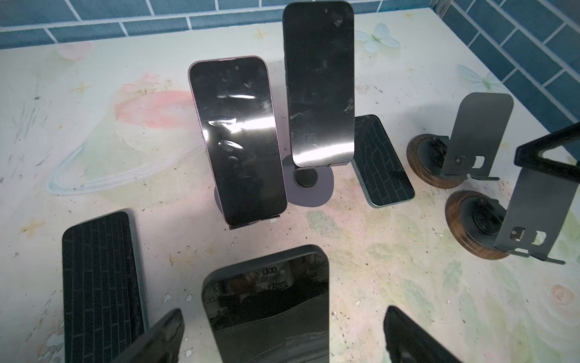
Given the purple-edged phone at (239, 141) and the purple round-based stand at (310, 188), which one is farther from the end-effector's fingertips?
The purple round-based stand
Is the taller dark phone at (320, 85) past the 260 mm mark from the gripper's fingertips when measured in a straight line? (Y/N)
N
